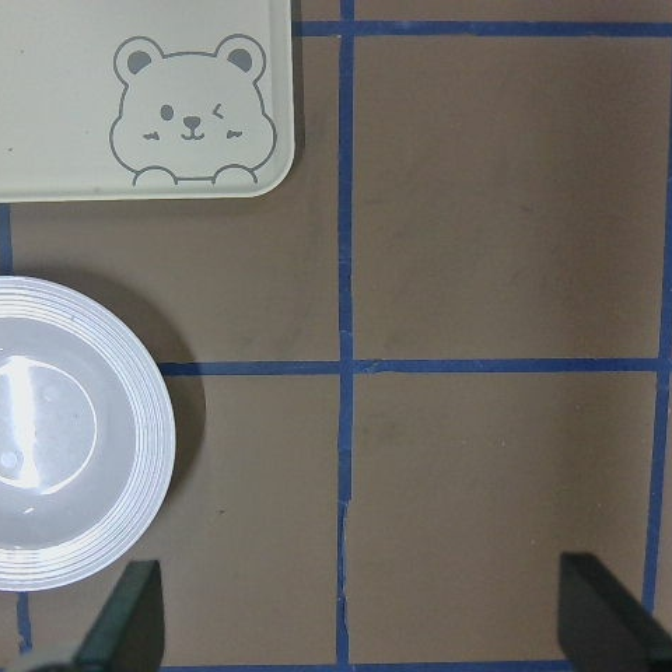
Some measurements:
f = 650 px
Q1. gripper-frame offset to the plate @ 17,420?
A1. Left 22.4 centimeters; down 3.8 centimeters; forward 31.0 centimeters.

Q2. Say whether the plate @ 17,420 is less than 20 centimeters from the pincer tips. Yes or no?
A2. No.

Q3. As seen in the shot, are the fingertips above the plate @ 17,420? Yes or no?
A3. No.

